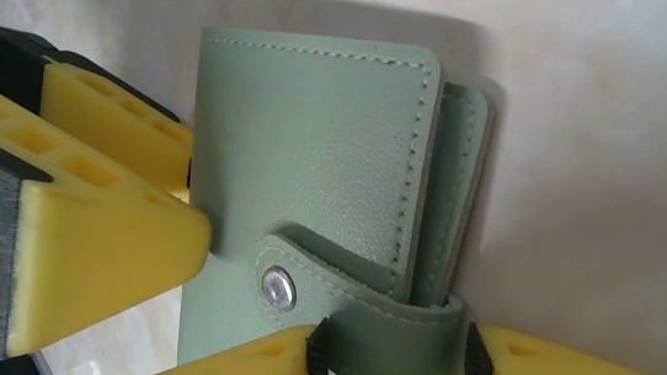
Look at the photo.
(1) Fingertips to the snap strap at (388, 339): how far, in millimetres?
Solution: That's about 7 millimeters.
